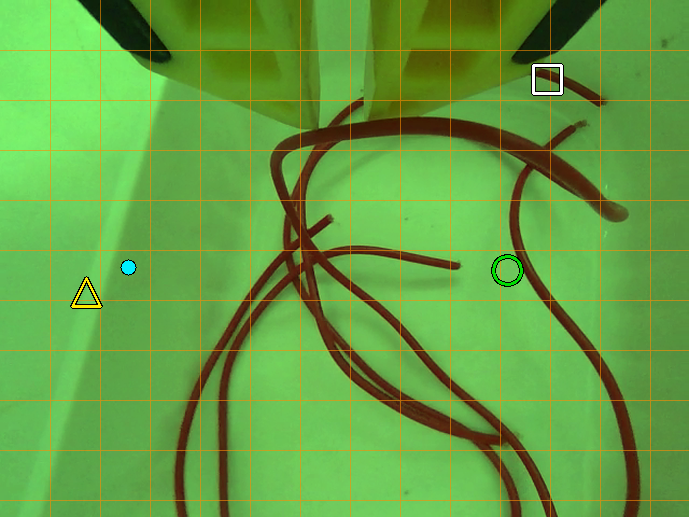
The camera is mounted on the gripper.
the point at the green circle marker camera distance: 0.15 metres
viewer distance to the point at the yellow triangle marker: 0.18 metres
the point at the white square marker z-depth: 0.16 metres
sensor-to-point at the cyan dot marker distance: 0.18 metres
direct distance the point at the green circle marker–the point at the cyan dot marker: 0.15 metres
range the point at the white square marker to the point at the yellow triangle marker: 0.21 metres
